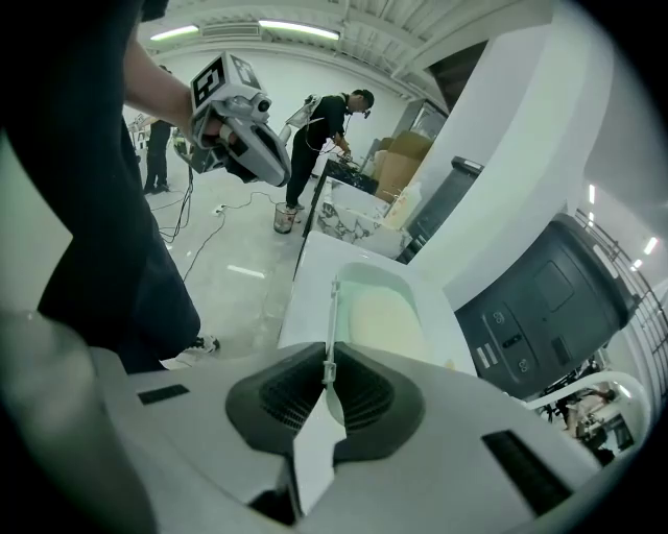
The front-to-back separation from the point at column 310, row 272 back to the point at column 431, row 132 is 44 inches.
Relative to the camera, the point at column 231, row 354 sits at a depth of 29 inches.
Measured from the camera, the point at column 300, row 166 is 52 inches away.
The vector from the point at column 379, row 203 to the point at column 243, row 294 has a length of 45 inches.
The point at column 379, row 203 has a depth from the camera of 41 inches.
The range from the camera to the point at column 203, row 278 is 37 inches.
